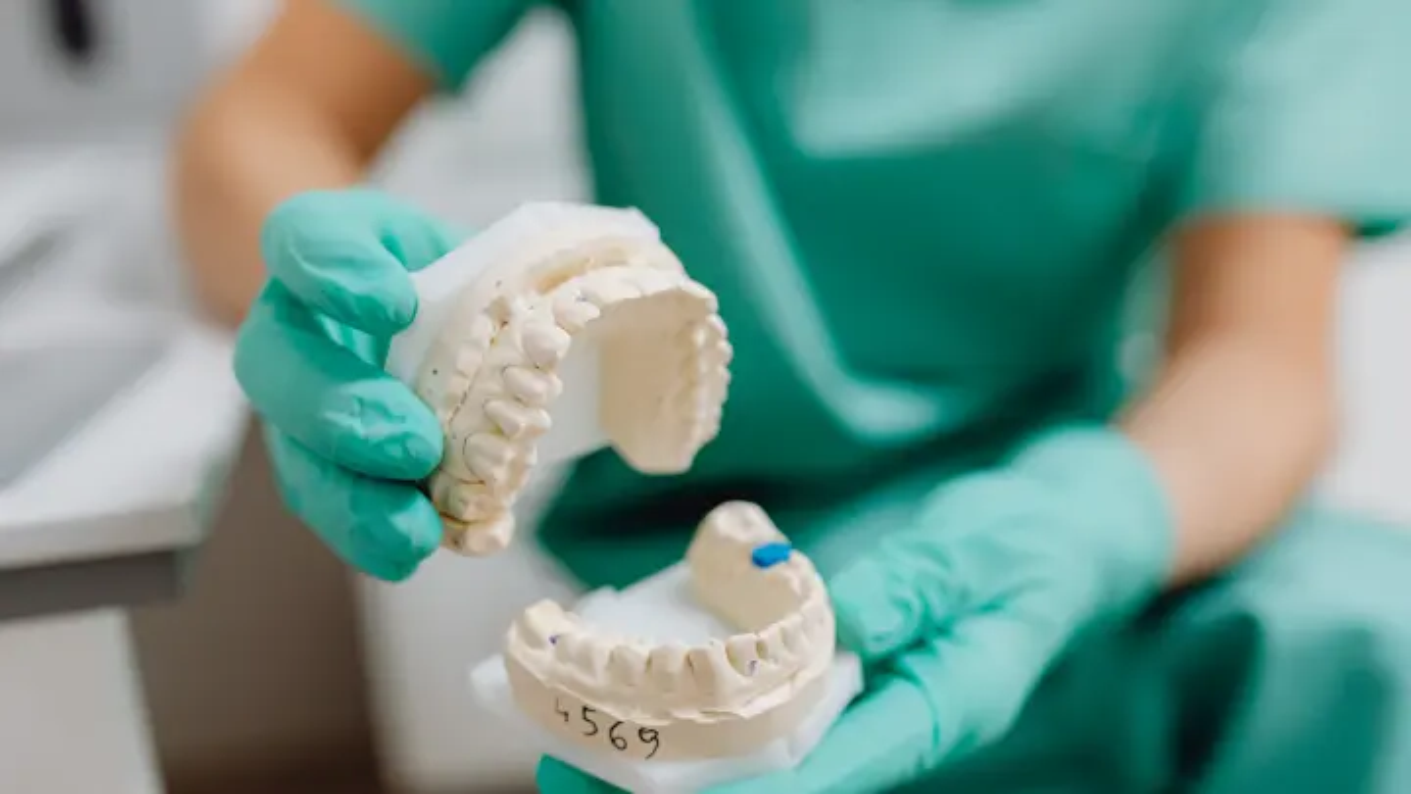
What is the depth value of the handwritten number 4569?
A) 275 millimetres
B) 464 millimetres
B) 464 millimetres
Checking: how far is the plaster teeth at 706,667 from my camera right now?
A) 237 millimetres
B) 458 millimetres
B) 458 millimetres
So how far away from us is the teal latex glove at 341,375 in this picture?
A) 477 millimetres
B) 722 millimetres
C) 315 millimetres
A) 477 millimetres
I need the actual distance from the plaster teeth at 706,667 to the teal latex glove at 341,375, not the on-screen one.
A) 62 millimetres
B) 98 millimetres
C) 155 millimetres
B) 98 millimetres
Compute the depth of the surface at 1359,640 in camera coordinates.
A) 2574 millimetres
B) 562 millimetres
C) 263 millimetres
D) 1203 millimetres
B) 562 millimetres
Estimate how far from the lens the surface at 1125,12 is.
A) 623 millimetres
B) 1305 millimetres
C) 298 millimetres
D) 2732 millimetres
A) 623 millimetres
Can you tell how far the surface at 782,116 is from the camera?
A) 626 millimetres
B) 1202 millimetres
A) 626 millimetres
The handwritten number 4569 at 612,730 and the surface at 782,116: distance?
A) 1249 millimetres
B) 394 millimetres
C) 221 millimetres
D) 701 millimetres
C) 221 millimetres
